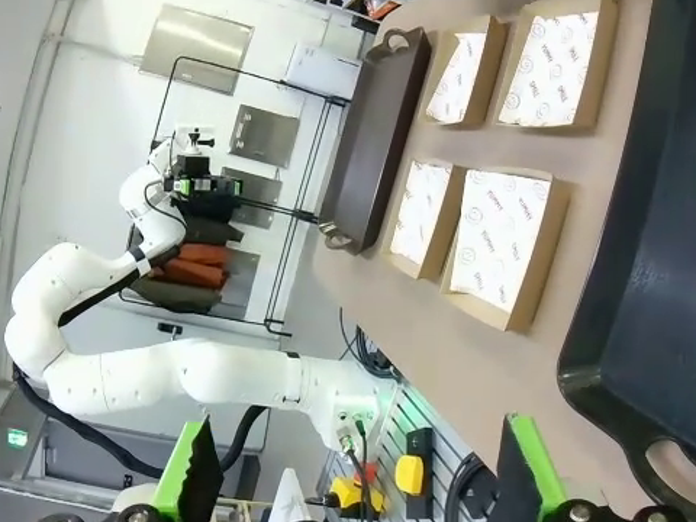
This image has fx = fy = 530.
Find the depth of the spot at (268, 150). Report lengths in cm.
It's 423.1 centimeters away.
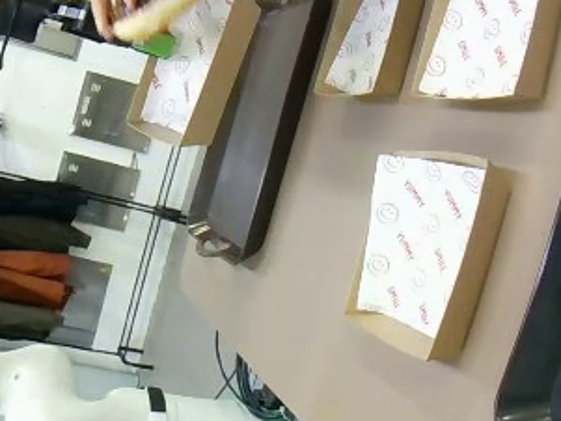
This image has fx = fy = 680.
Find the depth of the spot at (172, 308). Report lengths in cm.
It's 415.8 centimeters away.
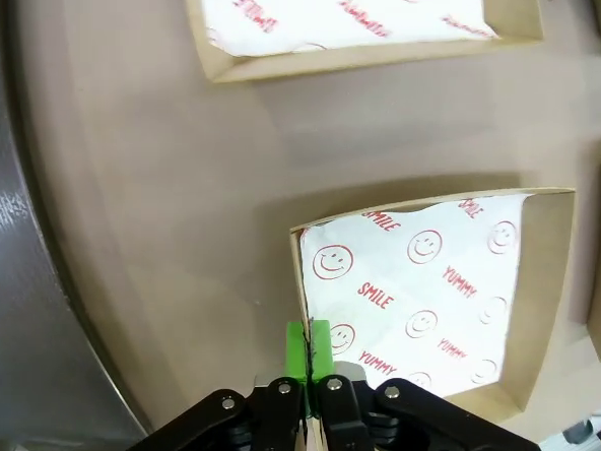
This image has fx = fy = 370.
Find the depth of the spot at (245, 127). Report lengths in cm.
It's 14.5 centimeters away.
